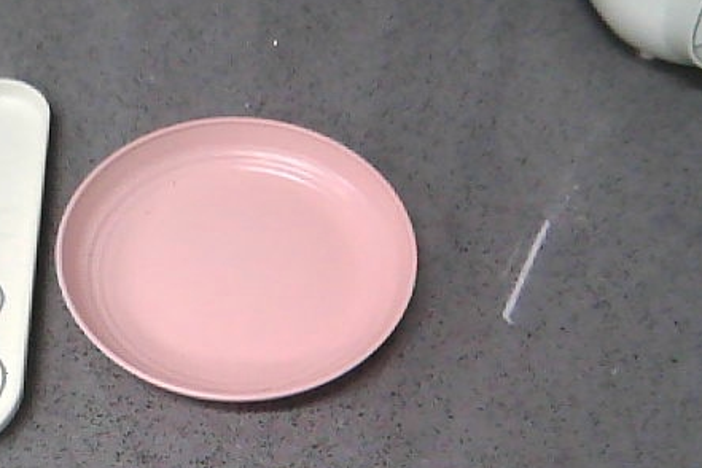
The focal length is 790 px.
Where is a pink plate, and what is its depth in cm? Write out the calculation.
Pixel: (239, 257)
Edge pixels: (56, 259), (416, 259)
Size in pixels = 416 − 56 = 360 px
Physical size ≈ 19.6 cm
Depth = focal length × physical size ÷ size in pixels = 790 × 19.6 ÷ 360 = 43.0 cm
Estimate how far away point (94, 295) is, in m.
0.429
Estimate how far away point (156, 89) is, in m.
0.543
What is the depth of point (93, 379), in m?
0.417
